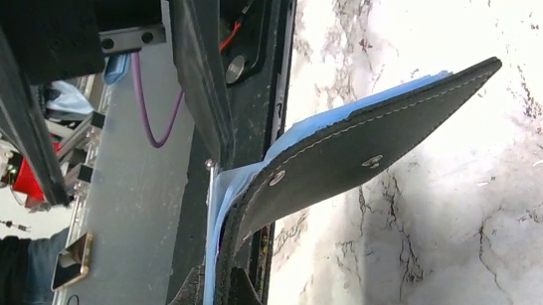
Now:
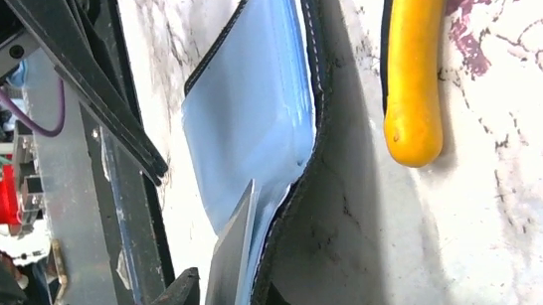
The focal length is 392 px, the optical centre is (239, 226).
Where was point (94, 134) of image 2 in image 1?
[207, 163]
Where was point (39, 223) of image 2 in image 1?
[59, 206]
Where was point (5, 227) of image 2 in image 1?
[24, 196]
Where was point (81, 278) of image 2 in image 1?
[110, 277]
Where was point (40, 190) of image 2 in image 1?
[88, 179]
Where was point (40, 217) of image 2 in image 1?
[65, 201]
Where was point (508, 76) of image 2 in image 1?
out of view
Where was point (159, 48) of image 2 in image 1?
hidden
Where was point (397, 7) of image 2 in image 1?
out of view
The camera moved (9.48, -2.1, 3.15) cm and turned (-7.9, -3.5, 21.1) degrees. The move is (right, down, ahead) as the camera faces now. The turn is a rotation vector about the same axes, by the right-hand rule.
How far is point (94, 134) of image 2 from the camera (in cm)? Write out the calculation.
Same point in image 1: (207, 163)
Lens distortion: small
With the camera's turn undone = (207, 163) rotated by (7.9, 3.5, -21.1) degrees = (199, 120)
Disparity in x = 199 - 94 = 105 px
Pixels from centre = 199 - 239 = -40 px
Depth = (focal length * move right - pixels from centre * move ahead) / disparity = (392 * 9.48 - (-40) * 3.15) / 105 = (3716.16 - (-126)) / 105 = 3842.16 / 105 = 36.6 cm
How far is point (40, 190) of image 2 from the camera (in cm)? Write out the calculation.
Same point in image 1: (88, 179)
Lens distortion: small
With the camera's turn undone = (88, 179) rotated by (7.9, 3.5, -21.1) degrees = (96, 179)
Disparity in x = 96 - 40 = 56 px
Pixels from centre = 96 - 239 = -143 px
Depth = (focal length * move right - pixels from centre * move ahead) / disparity = (392 * 9.48 - (-143) * 3.15) / 56 = (3716.16 - (-450.45)) / 56 = 4166.61 / 56 = 74.4 cm
